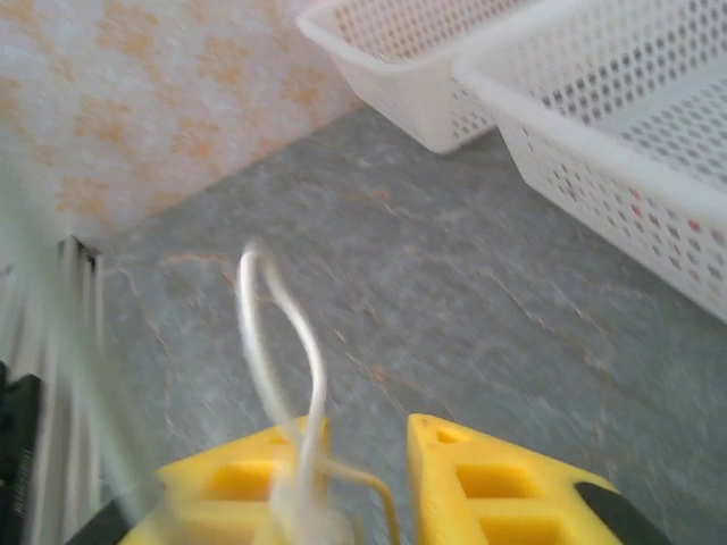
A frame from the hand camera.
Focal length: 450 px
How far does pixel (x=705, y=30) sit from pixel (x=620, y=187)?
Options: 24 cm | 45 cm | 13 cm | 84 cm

24 cm

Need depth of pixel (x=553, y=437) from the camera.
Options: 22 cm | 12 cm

22 cm

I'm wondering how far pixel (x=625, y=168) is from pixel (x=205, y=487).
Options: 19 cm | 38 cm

19 cm

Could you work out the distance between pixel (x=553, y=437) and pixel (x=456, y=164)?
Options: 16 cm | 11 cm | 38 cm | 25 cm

25 cm

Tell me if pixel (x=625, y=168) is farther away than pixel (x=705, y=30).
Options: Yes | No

No

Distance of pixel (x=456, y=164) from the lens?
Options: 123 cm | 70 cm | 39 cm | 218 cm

39 cm

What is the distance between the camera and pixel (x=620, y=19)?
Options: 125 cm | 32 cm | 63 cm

32 cm

